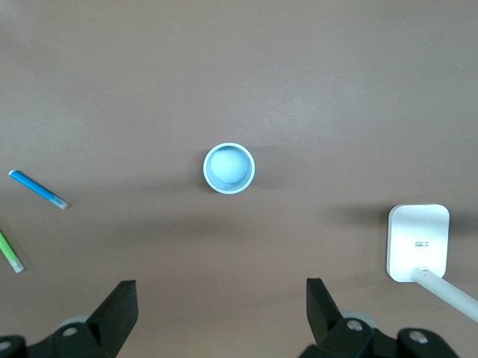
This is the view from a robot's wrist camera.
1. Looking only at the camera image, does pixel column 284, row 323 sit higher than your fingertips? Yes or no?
No.
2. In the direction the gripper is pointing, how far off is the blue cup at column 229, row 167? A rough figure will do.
Around 17in to go.
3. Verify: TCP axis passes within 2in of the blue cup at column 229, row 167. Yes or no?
yes
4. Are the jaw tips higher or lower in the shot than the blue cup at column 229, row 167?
The jaw tips are lower in the shot.
